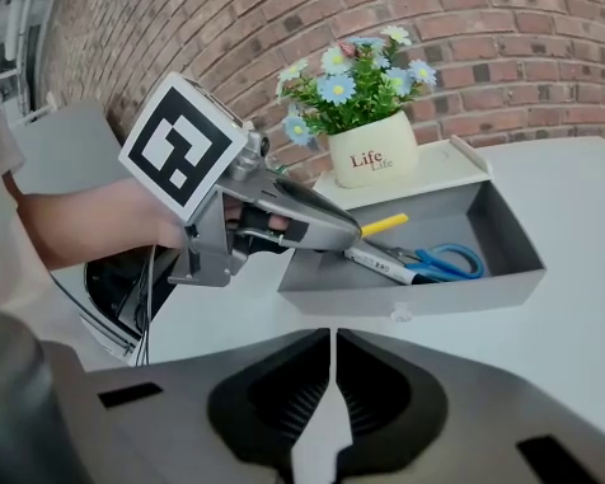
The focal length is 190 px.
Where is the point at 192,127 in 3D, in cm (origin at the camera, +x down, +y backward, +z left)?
(-6.1, -9.1, 6.2)

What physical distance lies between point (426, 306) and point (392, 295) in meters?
0.038

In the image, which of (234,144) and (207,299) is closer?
(234,144)

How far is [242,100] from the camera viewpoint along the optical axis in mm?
453

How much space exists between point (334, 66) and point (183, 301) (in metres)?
0.525

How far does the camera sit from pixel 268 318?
0.260 m

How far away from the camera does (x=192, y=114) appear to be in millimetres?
88

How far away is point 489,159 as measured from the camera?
0.863 ft

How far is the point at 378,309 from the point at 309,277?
0.102 meters

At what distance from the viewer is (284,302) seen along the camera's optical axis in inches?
10.54

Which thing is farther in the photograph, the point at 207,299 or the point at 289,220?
the point at 207,299

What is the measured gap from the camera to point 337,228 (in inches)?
6.15

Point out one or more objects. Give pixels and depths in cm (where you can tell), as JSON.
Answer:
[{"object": "yellow knife", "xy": [385, 224], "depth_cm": 17.4}, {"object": "white marker pen", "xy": [378, 262], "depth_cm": 20.3}, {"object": "brick wall", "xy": [526, 31]}, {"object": "box", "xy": [507, 289], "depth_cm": 9.6}, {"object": "scissors", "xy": [448, 262], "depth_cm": 17.1}]

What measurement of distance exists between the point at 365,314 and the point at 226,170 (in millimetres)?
180

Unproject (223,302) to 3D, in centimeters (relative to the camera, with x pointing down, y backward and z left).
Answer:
(11.1, -34.2, 14.8)

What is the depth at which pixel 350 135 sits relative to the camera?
21.3 cm

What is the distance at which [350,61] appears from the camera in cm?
15.4

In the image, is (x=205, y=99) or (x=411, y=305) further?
(x=411, y=305)
